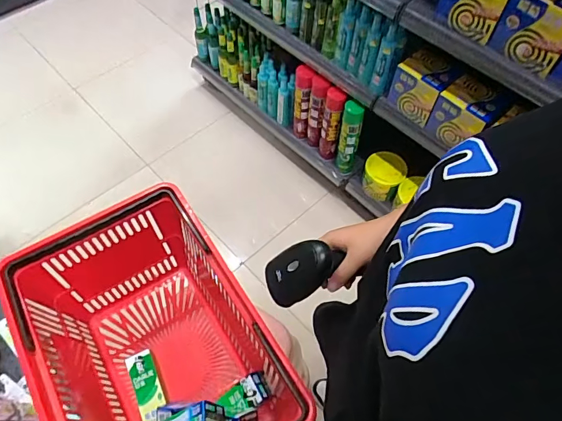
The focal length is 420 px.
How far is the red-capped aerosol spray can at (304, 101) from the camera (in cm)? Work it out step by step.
Edges: (306, 65), (296, 137)
Actual span ≈ 24.8 cm
Span in the image = √((306 - 296)² + (137 - 65)²) = 73 px
Depth = focal length × actual span / span in the image = 420 × 24.8 / 73 = 142.7 cm
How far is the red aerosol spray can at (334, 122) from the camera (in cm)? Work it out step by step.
Edges: (338, 88), (323, 158)
Actual span ≈ 23.9 cm
Span in the image = √((338 - 323)² + (158 - 88)²) = 72 px
Depth = focal length × actual span / span in the image = 420 × 23.9 / 72 = 139.4 cm
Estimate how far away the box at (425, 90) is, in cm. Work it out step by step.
Edges: (443, 54), (402, 114)
Actual span ≈ 19.3 cm
Span in the image = √((443 - 402)² + (114 - 54)²) = 73 px
Depth = focal length × actual span / span in the image = 420 × 19.3 / 73 = 111.0 cm
